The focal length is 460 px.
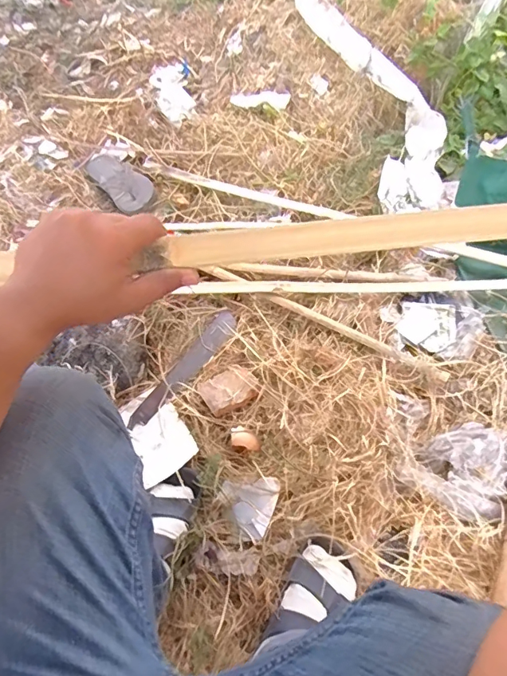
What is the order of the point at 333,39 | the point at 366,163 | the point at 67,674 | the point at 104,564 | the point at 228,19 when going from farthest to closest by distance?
the point at 228,19, the point at 333,39, the point at 366,163, the point at 104,564, the point at 67,674

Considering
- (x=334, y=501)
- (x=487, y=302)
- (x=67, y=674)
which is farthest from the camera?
(x=487, y=302)

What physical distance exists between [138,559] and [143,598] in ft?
0.109

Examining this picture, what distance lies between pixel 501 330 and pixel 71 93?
1.360 metres

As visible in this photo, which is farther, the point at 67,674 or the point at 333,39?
the point at 333,39

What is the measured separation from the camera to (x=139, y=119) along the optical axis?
4.124 ft

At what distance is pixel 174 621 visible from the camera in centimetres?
66.8

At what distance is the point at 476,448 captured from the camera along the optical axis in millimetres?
708

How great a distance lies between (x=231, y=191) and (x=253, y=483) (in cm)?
71.7

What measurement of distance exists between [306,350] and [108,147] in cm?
81.2

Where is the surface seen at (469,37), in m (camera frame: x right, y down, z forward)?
(0.537, -0.747, 1.130)

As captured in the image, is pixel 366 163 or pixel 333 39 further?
pixel 333 39

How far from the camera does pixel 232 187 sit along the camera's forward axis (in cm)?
112.5

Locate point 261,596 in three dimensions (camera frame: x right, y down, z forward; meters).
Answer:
(0.011, 0.377, 0.664)

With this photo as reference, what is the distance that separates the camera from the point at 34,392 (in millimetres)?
396

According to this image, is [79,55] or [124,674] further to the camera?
[79,55]

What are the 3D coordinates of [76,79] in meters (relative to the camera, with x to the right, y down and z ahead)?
(-0.552, -0.808, 1.422)

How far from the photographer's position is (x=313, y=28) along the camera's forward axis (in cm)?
131.0

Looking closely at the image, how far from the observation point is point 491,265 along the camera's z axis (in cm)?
94.8

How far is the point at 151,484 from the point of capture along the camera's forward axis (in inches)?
29.30

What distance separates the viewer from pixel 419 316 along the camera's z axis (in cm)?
88.5

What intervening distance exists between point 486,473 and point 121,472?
554 mm

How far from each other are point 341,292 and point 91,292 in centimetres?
64.0
